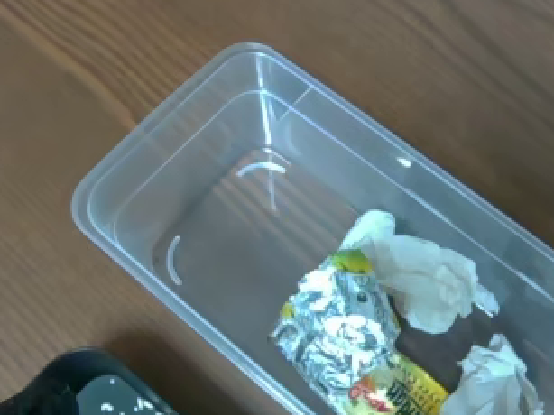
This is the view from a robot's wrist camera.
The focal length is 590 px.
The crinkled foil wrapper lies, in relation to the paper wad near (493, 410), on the left side of it in the image.
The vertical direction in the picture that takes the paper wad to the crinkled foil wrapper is up.
